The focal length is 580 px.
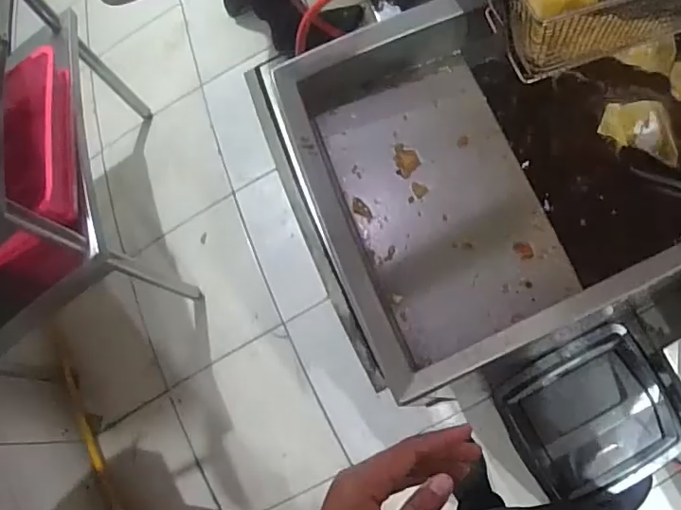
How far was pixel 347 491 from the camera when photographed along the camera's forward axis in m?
0.307

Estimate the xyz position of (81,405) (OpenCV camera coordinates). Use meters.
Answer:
(-0.839, 0.425, 1.633)

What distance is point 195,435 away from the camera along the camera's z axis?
159.6cm

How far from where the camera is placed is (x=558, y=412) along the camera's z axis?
2.842 feet

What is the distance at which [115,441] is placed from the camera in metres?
1.642

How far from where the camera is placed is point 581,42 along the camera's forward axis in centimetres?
49.4

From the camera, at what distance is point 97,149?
1938 millimetres

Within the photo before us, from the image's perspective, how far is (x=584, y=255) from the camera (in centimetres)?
65.3

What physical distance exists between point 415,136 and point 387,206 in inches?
3.75

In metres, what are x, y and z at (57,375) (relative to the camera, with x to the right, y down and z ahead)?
(-0.914, 0.338, 1.631)

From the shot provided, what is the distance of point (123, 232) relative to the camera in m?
1.882

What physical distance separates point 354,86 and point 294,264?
91.0 cm

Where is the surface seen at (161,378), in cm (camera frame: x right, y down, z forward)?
(-55.8, 34.5, 166.5)

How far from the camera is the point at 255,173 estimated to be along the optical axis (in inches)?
67.38
